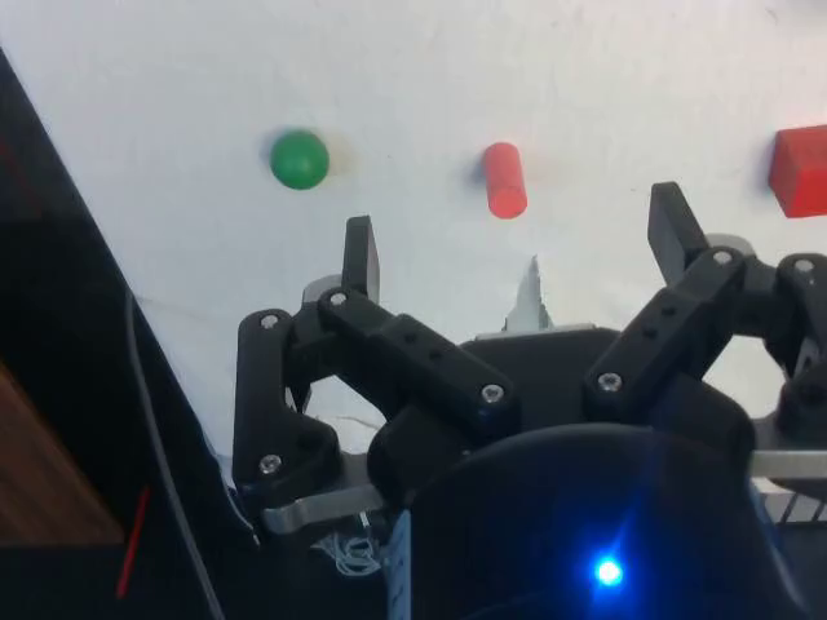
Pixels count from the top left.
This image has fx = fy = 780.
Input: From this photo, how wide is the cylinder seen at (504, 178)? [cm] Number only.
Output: 2.7
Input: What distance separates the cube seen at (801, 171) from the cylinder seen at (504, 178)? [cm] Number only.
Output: 21.2
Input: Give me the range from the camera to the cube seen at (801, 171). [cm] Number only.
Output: 57.0
